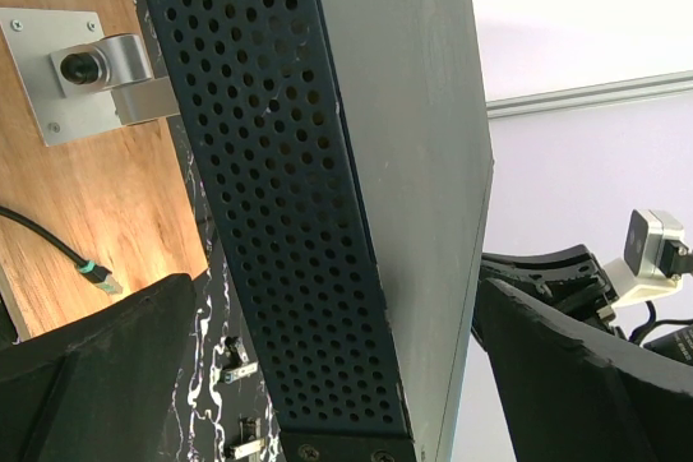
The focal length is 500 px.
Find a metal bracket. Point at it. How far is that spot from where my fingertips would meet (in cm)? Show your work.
Where the fingertips would meet: pixel (335, 288), depth ≈ 14.9 cm
Metal bracket: pixel (88, 82), depth ≈ 37.5 cm
Ahead = object depth − fingertip depth = 37.5 − 14.9 = 22.6 cm
Right of the fingertips ≈ -19.0 cm
Down from the fingertips ≈ -12.7 cm
Straight-line distance = √(ahead² + right² + down²) = √(22.6² + (-19.0)² + (-12.7)²) = 32.1 cm
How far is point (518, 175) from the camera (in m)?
0.980
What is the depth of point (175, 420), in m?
0.507
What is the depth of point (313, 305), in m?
0.132
